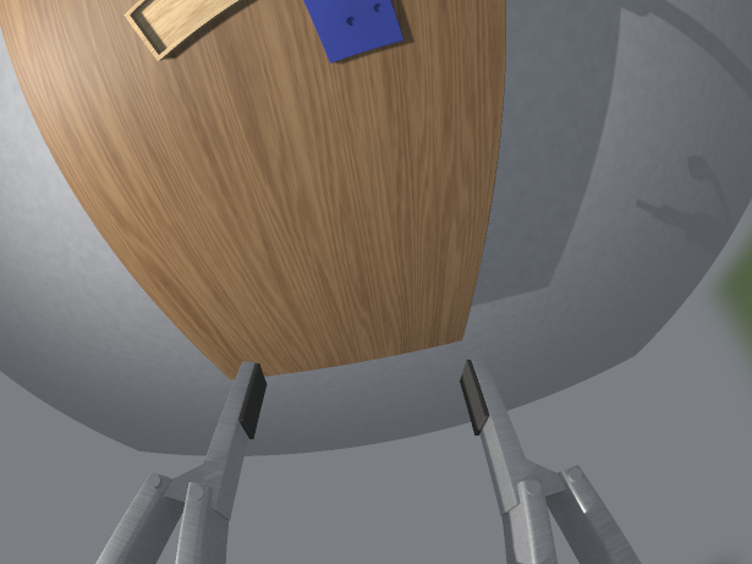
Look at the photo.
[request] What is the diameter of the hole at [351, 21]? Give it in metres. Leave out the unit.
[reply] 0.01
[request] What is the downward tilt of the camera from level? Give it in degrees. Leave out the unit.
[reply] 41
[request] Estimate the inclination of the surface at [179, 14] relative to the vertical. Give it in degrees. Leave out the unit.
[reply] 90
